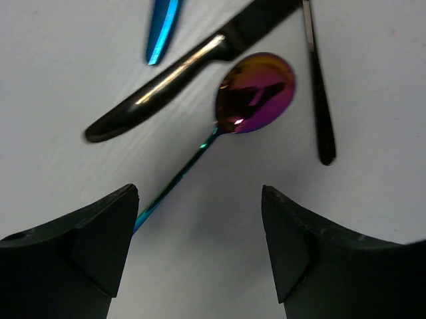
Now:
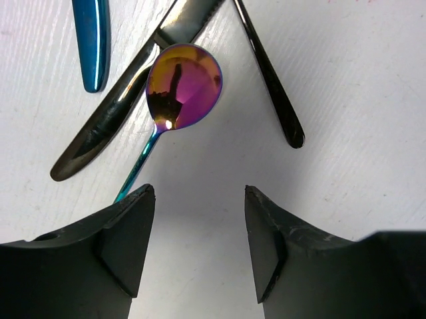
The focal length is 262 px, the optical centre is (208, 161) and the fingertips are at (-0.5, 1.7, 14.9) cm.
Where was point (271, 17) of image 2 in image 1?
[333, 38]
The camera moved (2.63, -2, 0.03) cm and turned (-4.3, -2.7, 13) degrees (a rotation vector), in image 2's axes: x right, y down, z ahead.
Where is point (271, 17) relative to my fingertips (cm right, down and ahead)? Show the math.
In image 1: (333, 38)
Lens distortion: small
With the camera's turn undone = (333, 38) rotated by (4.3, 2.7, -13) degrees = (319, -18)
Shift in x = 319 - 271 = 48 px
Pixels from centre = 319 - 208 = 111 px
Depth = (focal length * move right - pixels from centre * move ahead) / shift = (262 * 2.63 - 111 * 0.03) / 48 = (689.06 - 3.33) / 48 = 685.73 / 48 = 14.3 cm
Right of the camera ≈ 3.5 cm
Down from the camera ≈ -8.0 cm
From the fingertips = (right, down, depth) - fingertips = (3.5, -8.0, 14.3) - (-0.5, 1.7, 14.9) = (4.0, -9.7, -0.6) cm
Between the fingers? no
